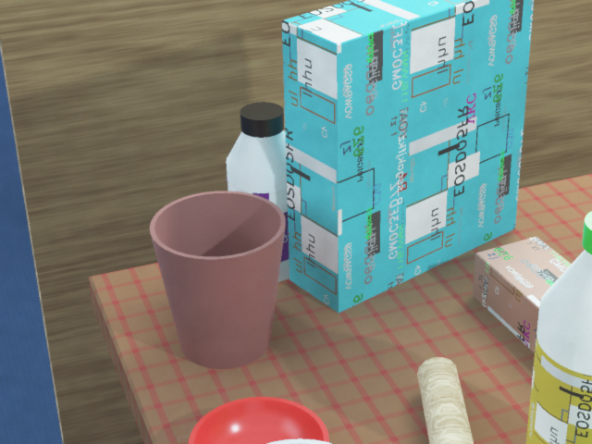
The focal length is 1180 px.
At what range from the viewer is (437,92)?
790 mm

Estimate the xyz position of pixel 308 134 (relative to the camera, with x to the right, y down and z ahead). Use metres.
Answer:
(0.008, -0.057, 0.772)

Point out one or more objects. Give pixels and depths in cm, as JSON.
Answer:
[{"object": "box", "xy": [400, 138], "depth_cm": 78.5}]

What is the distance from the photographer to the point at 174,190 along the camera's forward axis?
1.23m

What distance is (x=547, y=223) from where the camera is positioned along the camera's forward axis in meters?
0.92

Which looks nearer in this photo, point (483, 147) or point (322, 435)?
point (322, 435)

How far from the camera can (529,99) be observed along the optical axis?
52.31 inches

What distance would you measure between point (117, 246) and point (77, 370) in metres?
0.16

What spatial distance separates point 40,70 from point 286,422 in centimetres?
54.7

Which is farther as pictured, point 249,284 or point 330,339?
point 330,339

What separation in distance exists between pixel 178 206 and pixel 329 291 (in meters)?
0.12

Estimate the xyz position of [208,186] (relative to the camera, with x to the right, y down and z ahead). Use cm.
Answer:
(-9.1, -3.7, 123.9)

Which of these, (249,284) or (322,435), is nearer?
(322,435)

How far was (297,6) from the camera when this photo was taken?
3.860 feet

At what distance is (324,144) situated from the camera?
76.2cm

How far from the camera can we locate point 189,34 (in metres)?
1.15

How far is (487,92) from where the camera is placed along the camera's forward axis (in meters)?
0.82

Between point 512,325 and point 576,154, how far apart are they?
25.50 inches
